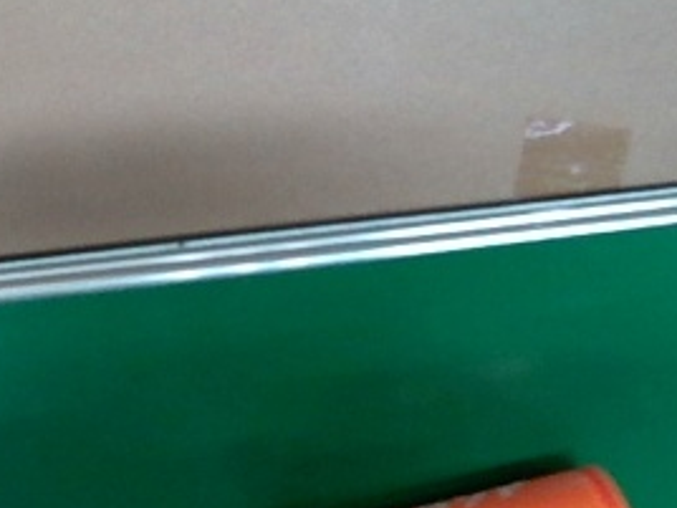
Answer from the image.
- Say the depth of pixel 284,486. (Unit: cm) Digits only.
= 22.6
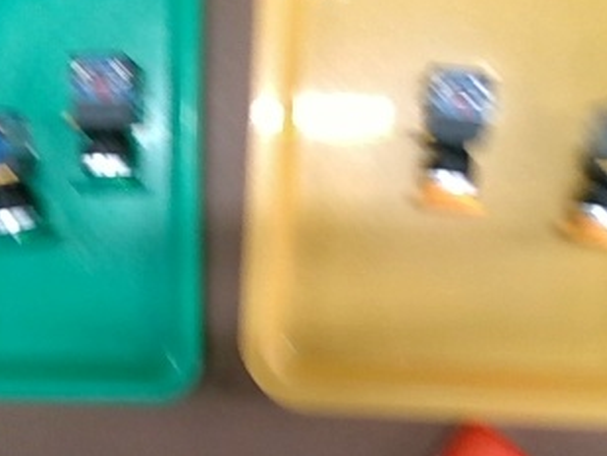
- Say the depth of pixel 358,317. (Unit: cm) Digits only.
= 46.4
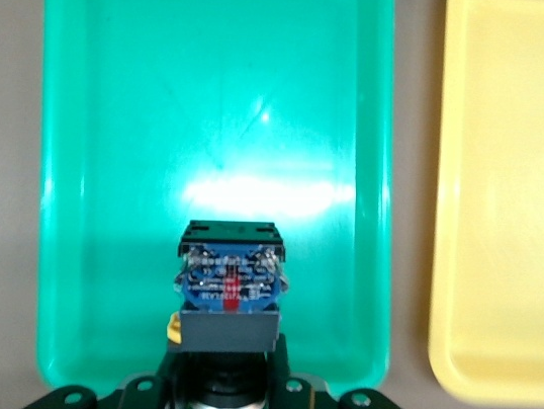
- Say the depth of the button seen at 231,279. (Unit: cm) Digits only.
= 12.2
